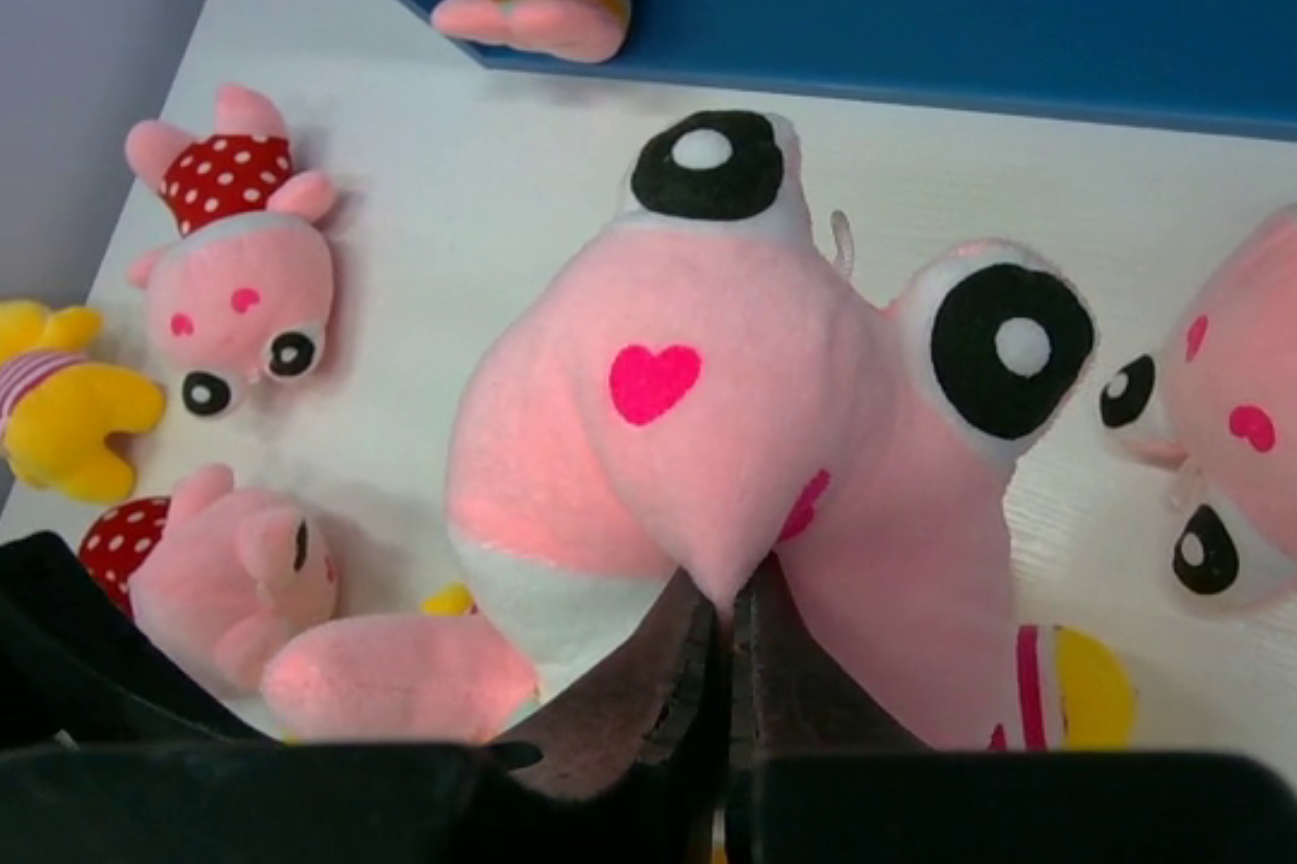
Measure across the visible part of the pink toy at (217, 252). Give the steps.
True size ≈ 12.1 cm
Edge pixels: (139, 287), (333, 202)
Size in the image = sqrt((333 - 139)^2 + (287 - 202)^2) = 212 px
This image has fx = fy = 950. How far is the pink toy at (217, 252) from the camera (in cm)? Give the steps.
Distance = focal length * true size / size in the image = 950 * 12.1 / 212 = 54.2 cm
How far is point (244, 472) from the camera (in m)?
0.598
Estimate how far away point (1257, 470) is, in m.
0.270
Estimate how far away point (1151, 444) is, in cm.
32.6
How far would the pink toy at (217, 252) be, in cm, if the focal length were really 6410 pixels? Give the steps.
Distance = focal length * true size / size in the image = 6410 * 12.1 / 212 = 365.9 cm
